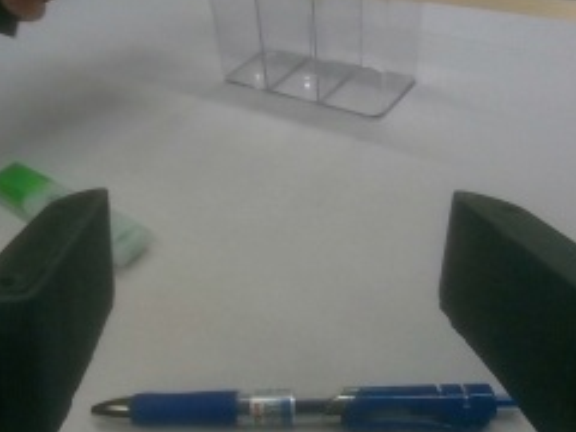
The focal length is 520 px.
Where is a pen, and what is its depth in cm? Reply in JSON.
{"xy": [452, 409], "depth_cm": 17.0}
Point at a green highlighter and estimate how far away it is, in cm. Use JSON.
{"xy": [22, 188], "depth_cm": 29.8}
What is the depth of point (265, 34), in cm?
33.9
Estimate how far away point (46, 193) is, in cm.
29.0
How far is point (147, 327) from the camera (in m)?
0.225
